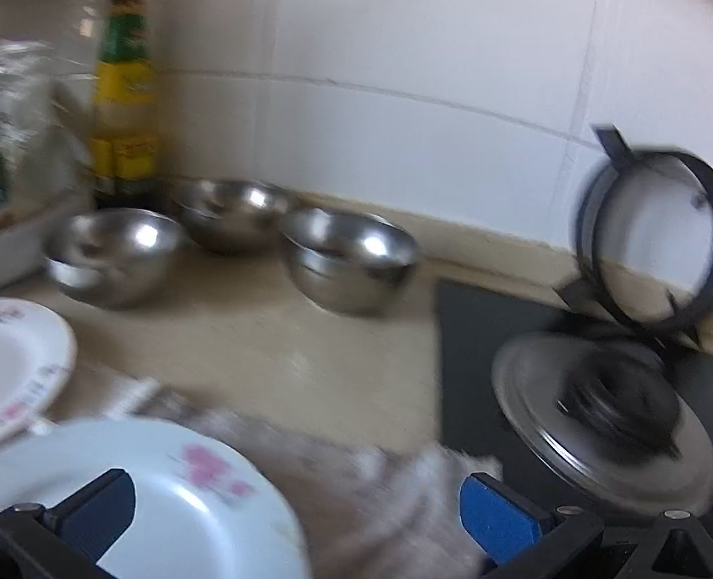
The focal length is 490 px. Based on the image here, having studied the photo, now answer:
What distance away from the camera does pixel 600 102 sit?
0.448m

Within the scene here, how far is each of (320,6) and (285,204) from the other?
0.210m

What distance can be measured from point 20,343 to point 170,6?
383 millimetres

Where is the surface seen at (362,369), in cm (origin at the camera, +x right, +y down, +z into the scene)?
(0.4, 5.3, 32.8)

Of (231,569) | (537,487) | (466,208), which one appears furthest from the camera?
(466,208)

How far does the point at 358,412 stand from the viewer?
11.32 inches

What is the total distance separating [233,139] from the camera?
1.668 feet

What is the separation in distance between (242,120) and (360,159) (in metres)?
0.130

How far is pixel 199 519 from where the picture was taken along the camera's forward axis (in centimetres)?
18.6

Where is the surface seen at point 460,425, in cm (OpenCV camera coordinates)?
(6.3, 7.8, 28.3)

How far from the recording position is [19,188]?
1.158 ft

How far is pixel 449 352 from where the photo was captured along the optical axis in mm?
356

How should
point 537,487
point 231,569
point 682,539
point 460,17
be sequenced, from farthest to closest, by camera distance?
point 460,17
point 537,487
point 231,569
point 682,539

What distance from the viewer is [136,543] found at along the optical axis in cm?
17.0

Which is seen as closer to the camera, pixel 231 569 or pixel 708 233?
pixel 231 569

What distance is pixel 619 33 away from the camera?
1.361ft

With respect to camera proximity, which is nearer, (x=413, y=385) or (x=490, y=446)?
(x=490, y=446)

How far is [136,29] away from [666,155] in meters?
0.519

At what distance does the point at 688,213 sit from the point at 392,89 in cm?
35.1

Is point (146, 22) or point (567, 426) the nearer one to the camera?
point (567, 426)

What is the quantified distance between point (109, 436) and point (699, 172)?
0.558 meters

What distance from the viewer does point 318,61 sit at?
1.529ft

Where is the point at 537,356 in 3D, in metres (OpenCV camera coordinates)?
(0.136, 0.047, 0.356)
